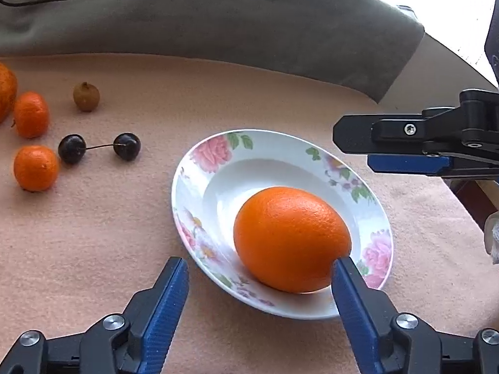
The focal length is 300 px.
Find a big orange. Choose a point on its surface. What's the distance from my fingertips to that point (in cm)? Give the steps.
Where the fingertips would meet: at (260, 263), depth ~ 13.1 cm
Big orange: at (291, 239), depth ~ 16.3 cm
Forward = object depth - fingertip depth = 16.3 - 13.1 = 3.2 cm
Right of the fingertips ~ 1.7 cm
Down from the fingertips ~ -0.5 cm
Total distance = sqrt(forward**2 + right**2 + down**2) = sqrt(3.2**2 + 1.7**2 + (-0.5)**2) = 3.7 cm
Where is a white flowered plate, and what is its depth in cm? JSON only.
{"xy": [217, 172], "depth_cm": 24.4}
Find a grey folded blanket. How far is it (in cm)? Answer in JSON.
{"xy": [168, 0], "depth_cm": 28.6}
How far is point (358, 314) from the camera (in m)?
0.083
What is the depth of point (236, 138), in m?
0.266
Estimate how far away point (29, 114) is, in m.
0.195
